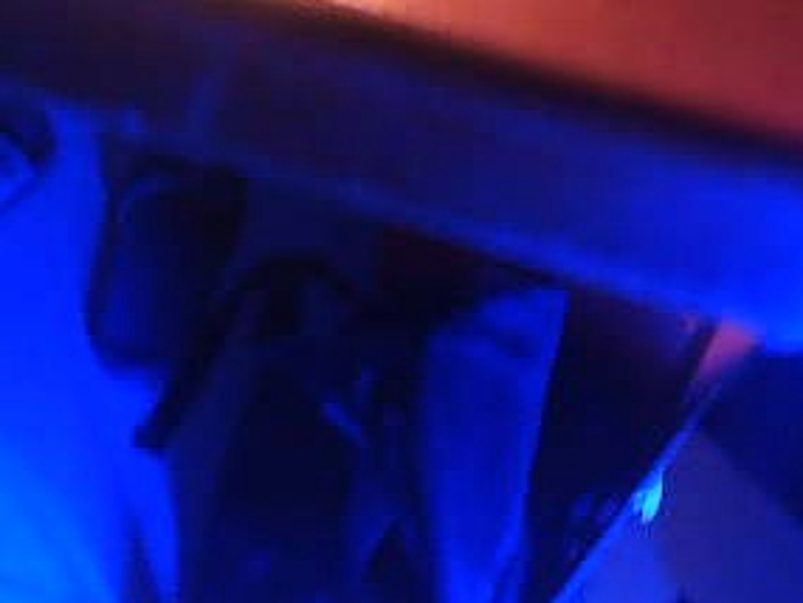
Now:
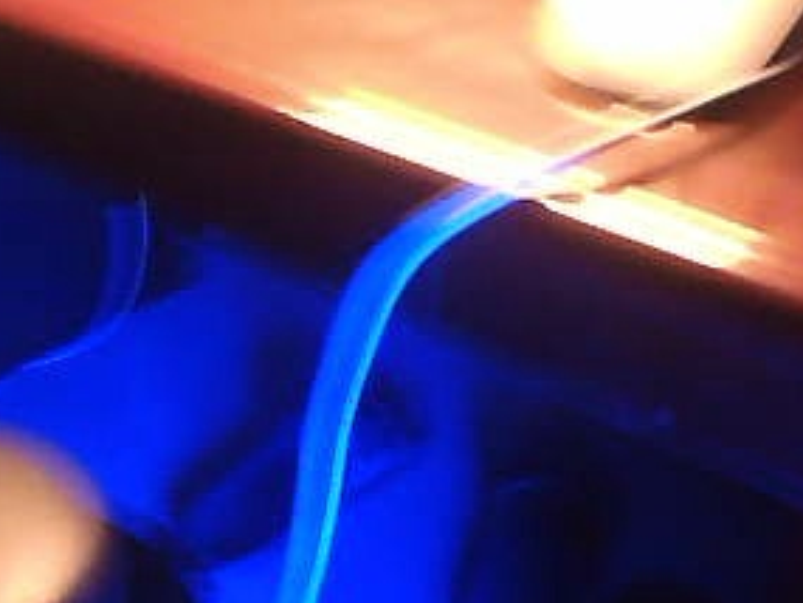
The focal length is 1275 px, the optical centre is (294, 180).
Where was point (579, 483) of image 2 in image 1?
[202, 177]
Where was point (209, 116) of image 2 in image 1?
out of view
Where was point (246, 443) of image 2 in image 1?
out of view
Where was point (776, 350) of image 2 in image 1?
[242, 32]
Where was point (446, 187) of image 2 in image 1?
out of view
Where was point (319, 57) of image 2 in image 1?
out of view
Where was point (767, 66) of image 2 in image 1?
out of view
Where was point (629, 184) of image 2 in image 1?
out of view
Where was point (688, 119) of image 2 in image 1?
out of view
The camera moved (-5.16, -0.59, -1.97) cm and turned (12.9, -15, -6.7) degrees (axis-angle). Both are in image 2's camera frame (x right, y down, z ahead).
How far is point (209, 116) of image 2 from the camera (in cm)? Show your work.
In image 1: out of view, so can't triangulate
Depth by eye ≈ 39.8 cm
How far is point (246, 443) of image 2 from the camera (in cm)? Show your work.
In image 1: out of view, so can't triangulate
Depth by eye ≈ 127.8 cm
